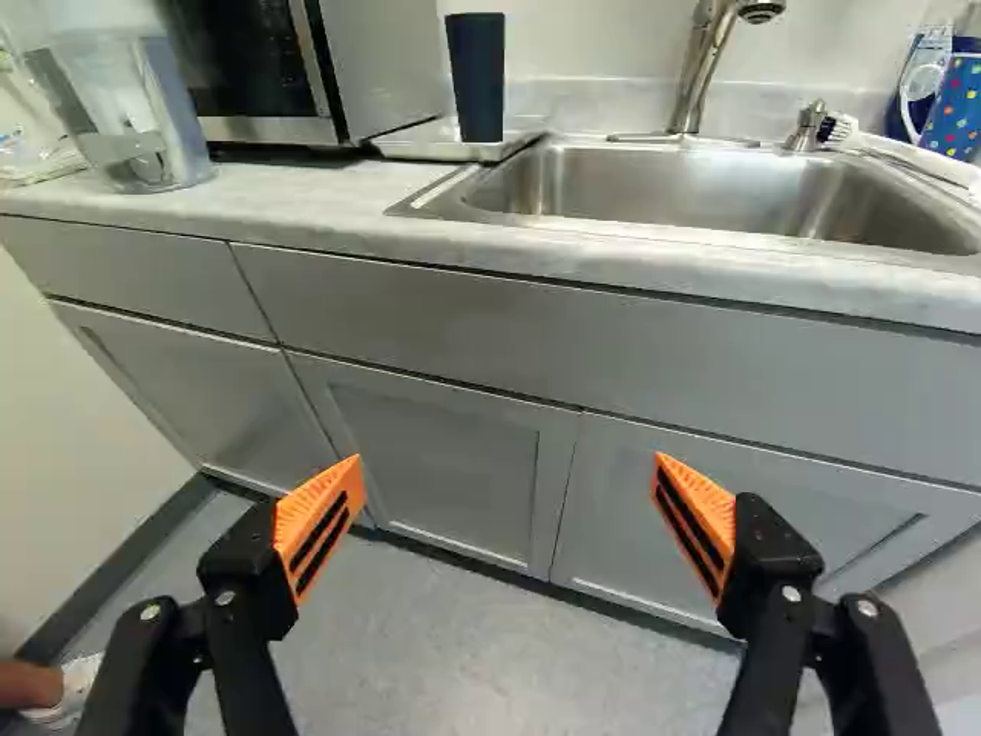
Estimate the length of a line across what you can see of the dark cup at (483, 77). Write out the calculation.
Real span ~ 7.1 cm
Opposite edges: (452, 77), (503, 77)
Span in pixels = 503 - 452 = 51 px
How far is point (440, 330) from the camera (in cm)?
44.5
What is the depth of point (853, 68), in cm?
56.6
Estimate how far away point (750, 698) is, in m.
0.080
